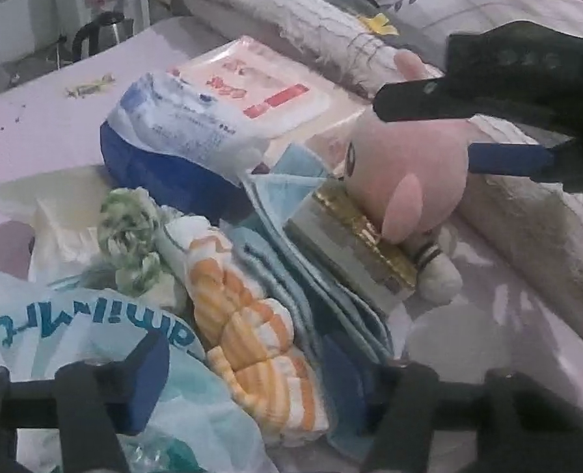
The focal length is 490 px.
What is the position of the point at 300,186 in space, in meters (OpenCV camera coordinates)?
(0.005, -0.029, 0.279)

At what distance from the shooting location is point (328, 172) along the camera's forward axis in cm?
30.4

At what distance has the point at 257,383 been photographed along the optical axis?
198 millimetres

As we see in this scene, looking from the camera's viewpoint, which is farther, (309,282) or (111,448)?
(309,282)

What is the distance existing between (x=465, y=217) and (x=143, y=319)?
23.1 cm

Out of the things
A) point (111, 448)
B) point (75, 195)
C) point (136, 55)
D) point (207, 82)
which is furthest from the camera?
point (136, 55)

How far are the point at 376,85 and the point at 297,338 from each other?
20.7 centimetres

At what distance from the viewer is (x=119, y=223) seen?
0.23 meters

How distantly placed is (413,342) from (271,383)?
0.209ft

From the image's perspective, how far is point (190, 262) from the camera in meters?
0.23

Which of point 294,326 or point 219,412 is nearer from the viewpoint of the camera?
point 219,412

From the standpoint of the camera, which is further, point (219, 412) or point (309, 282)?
point (309, 282)

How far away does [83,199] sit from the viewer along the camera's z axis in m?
0.28

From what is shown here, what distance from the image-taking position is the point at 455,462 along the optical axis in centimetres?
21.4

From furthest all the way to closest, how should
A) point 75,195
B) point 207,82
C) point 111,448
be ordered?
point 207,82 → point 75,195 → point 111,448

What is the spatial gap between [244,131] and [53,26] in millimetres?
1649

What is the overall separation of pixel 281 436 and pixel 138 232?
123 mm

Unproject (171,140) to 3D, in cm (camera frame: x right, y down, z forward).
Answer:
(-7.5, -6.0, 29.3)

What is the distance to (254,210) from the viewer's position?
261mm

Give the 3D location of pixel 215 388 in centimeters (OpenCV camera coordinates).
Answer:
(-2.9, 6.0, 18.2)

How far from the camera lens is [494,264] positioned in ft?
0.99

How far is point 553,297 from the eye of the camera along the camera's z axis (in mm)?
278

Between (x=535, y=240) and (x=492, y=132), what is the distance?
0.250ft
